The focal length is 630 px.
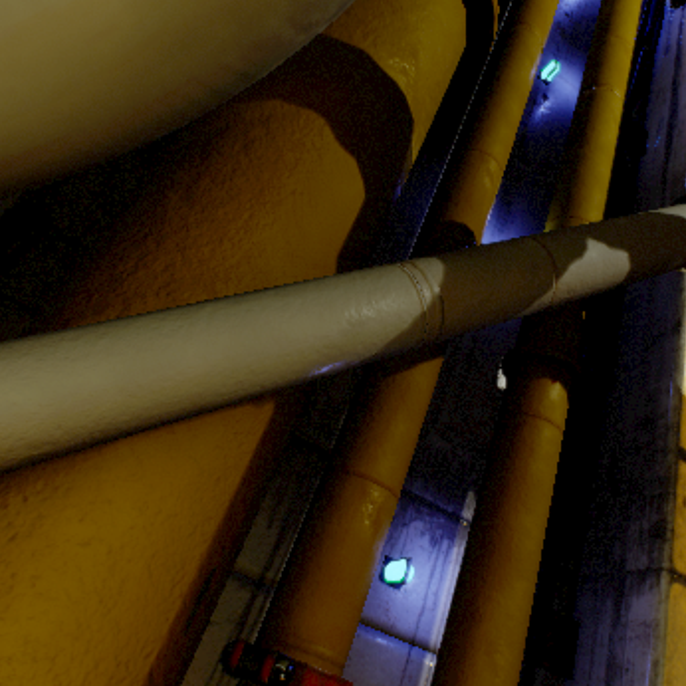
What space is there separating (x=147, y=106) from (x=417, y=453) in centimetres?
169

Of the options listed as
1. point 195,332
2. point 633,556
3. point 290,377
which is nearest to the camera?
point 195,332

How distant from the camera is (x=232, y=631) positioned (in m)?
2.02

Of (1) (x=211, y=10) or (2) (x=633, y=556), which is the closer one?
(1) (x=211, y=10)

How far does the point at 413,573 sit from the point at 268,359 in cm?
110

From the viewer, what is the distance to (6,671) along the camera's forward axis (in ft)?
3.97

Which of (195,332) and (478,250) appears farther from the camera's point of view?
(478,250)

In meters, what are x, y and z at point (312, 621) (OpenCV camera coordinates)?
(-0.07, 0.72, 1.71)

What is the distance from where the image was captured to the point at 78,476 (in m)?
1.36

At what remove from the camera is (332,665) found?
169cm

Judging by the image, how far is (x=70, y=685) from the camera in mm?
1250

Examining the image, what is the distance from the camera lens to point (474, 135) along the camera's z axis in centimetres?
267

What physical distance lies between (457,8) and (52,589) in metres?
2.45

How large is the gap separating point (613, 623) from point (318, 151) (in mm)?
1932

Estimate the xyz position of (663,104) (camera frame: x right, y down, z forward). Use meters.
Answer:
(2.09, -1.56, 3.83)

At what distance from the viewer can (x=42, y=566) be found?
50.4 inches

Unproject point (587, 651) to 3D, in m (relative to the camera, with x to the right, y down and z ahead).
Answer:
(0.91, 1.13, 2.29)

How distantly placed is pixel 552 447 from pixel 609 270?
651 mm

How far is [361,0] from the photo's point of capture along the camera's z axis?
223cm

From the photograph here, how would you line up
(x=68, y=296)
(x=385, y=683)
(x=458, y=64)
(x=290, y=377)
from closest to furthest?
(x=290, y=377) → (x=68, y=296) → (x=385, y=683) → (x=458, y=64)

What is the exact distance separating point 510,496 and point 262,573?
0.84m

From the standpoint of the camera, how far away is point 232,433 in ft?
5.09

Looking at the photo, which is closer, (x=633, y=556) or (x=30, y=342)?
(x=30, y=342)
